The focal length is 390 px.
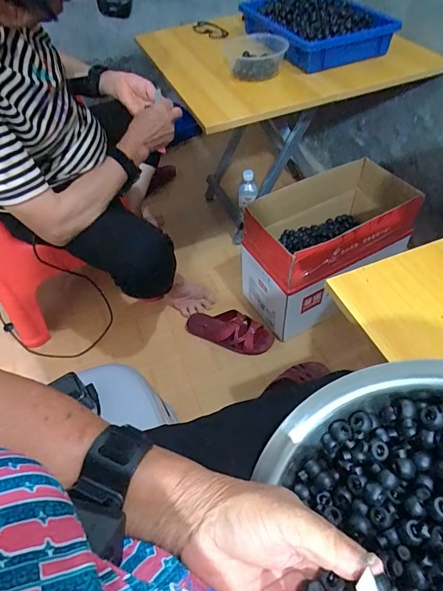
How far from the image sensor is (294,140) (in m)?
1.08

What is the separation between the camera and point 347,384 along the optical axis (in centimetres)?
33.1

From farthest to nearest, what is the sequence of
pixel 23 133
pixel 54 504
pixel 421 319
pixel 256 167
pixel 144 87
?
pixel 256 167 → pixel 144 87 → pixel 23 133 → pixel 421 319 → pixel 54 504

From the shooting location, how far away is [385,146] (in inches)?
45.01

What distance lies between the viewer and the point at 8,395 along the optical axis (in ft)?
0.89

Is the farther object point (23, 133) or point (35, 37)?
point (35, 37)

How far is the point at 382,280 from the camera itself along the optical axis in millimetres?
475

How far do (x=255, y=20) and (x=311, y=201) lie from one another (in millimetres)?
490

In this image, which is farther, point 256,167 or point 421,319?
point 256,167

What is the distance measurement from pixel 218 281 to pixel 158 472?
0.94 metres

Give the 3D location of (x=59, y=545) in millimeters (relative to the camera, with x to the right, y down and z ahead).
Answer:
(-72, 110, 170)

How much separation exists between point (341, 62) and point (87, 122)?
1.919 feet

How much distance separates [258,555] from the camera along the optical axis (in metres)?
0.23

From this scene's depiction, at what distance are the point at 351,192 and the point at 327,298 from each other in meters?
0.32

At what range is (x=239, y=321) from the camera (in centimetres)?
100.2

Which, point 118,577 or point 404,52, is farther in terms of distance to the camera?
point 404,52

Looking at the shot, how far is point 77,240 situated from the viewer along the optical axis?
0.68 meters

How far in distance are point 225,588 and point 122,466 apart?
0.10 m

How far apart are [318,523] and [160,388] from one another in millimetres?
779

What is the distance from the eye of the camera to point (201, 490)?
0.832ft

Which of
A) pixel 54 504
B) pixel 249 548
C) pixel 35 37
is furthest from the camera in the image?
pixel 35 37

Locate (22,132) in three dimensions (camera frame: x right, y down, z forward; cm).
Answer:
(-32.2, -26.3, 62.3)

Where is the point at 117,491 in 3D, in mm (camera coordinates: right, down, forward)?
(-69, 128, 253)
